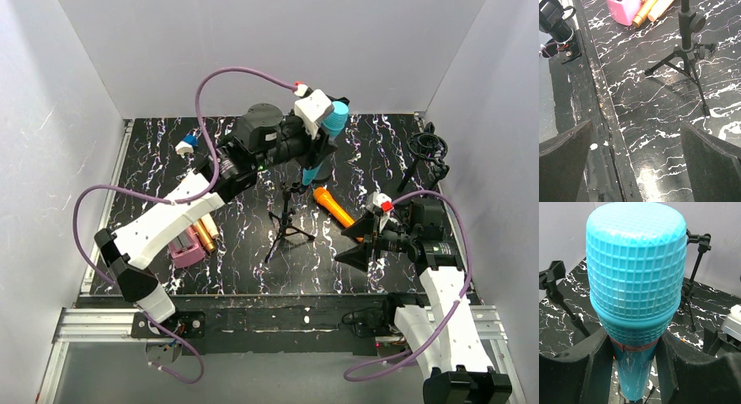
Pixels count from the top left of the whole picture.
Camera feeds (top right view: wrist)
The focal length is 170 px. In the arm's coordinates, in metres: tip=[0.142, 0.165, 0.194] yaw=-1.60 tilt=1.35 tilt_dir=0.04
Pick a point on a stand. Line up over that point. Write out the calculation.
Stand: at (689, 48)
Going straight down, the gripper lands at: (663, 156)
Offset right in the image ≈ 0.068 m
Offset up in the image ≈ 0.150 m
Image right, in the arm's axes = (cos(yaw), sin(yaw)) = (cos(-1.60), sin(-1.60)) = (-0.029, -1.000)
Image up, in the arm's axes = (-sin(yaw), cos(yaw)) = (1.000, -0.029)
Move = offset right · image right + offset up · image up = 0.068 · (-0.029, -1.000) + 0.150 · (1.000, -0.029) = (0.148, -0.072) m
Goal = tip + move = (0.142, 0.165) + (0.148, -0.072) = (0.290, 0.093) m
Distance to move = √(0.148² + (-0.072)²) = 0.165 m
Lined up before the move (within 0.02 m)? 0.165 ≥ 0.02, so no
